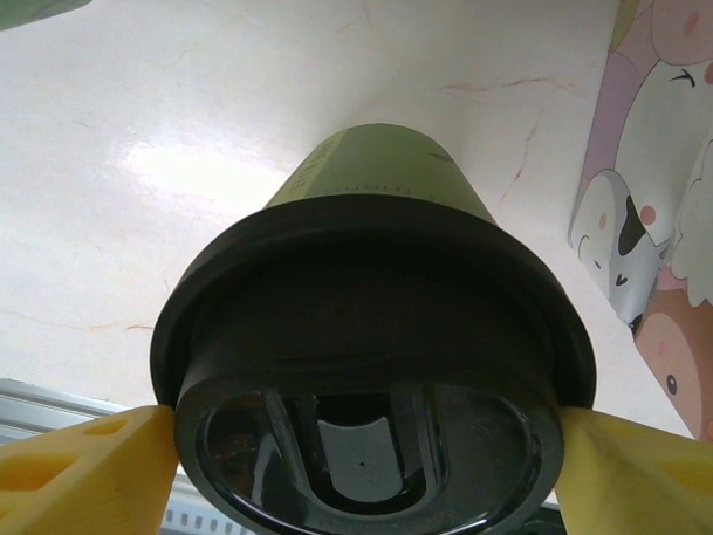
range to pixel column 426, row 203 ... 3.1 inches
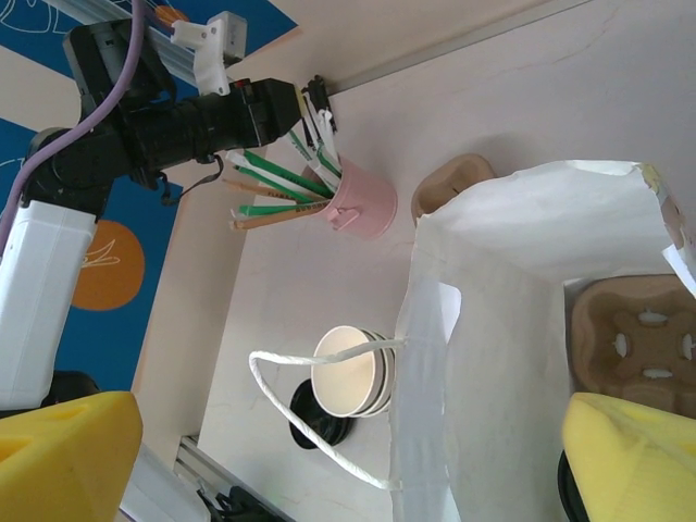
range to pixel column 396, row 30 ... 26.0 inches
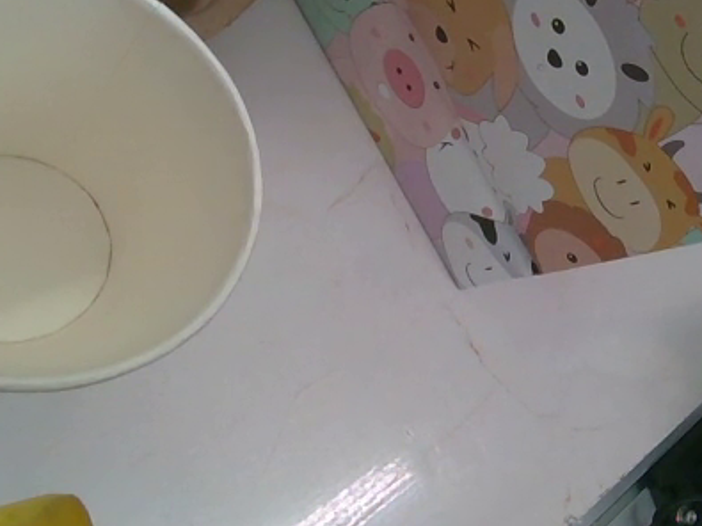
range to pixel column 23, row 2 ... 6.3 inches
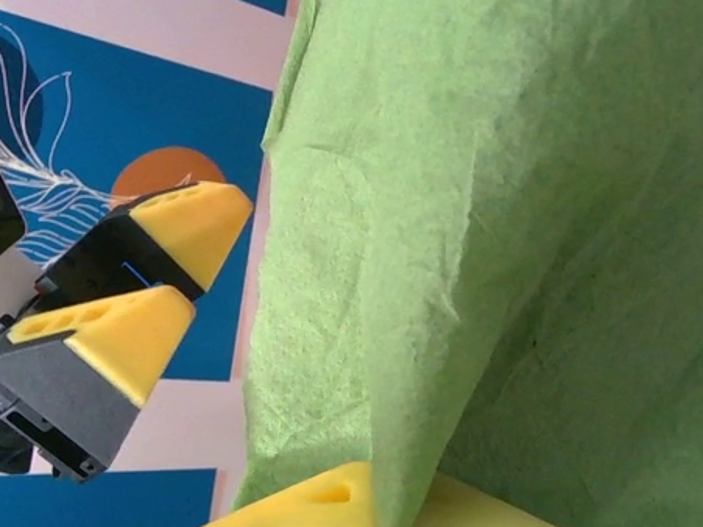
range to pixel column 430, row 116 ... 3.1 inches
